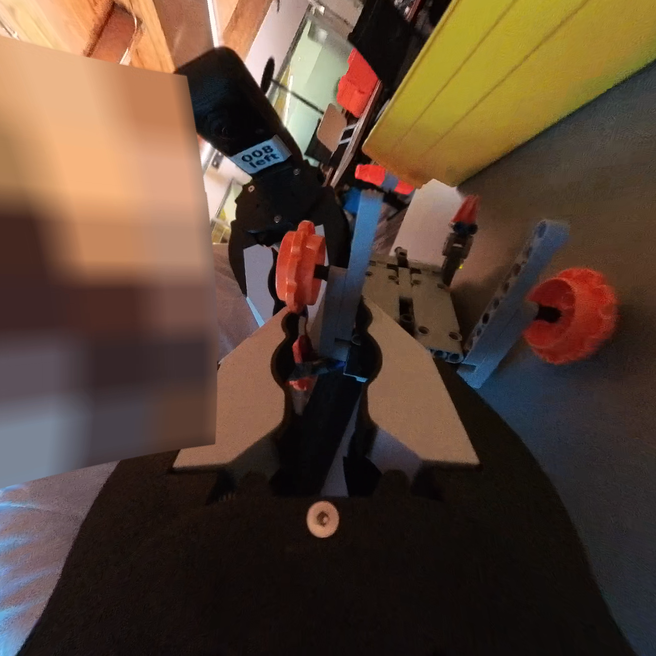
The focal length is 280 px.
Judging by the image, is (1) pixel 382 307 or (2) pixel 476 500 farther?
(1) pixel 382 307

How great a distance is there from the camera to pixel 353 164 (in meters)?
2.50

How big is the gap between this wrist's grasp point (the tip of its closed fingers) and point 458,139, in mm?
185

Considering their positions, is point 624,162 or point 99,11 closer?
point 624,162

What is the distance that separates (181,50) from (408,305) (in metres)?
5.00

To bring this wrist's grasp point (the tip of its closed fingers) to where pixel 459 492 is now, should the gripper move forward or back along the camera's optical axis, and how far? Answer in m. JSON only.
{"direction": "back", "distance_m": 0.095}

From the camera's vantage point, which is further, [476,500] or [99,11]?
[99,11]

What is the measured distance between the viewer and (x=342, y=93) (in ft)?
8.41

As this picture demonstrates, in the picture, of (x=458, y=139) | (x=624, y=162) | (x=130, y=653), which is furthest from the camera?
(x=458, y=139)

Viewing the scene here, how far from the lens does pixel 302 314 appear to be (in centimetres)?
18.4

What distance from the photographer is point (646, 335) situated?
0.10m

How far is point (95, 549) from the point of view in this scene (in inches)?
1.96

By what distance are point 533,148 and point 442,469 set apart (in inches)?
9.28

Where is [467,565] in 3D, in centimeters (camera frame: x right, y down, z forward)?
(2.3, 3.8, 4.5)

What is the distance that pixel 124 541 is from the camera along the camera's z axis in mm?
51

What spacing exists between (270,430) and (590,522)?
4.36 inches

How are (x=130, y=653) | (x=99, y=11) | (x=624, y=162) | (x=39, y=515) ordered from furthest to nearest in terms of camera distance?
(x=99, y=11), (x=39, y=515), (x=624, y=162), (x=130, y=653)

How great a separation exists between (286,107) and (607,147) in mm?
5529

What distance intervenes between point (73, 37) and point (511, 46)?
4235mm

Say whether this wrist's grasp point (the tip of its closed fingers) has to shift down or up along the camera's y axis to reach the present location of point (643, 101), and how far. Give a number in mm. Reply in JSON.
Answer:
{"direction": "up", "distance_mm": 96}

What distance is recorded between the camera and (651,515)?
3.16 inches

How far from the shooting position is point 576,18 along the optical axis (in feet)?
0.43

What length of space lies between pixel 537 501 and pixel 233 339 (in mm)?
373

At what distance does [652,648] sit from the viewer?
2.82 inches

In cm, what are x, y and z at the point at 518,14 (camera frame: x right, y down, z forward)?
(9.4, -15.4, 13.5)

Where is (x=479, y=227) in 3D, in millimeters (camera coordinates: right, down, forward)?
(117, -77, 212)

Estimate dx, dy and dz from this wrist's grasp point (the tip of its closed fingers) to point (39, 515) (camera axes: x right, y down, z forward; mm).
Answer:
(-266, 187, 102)
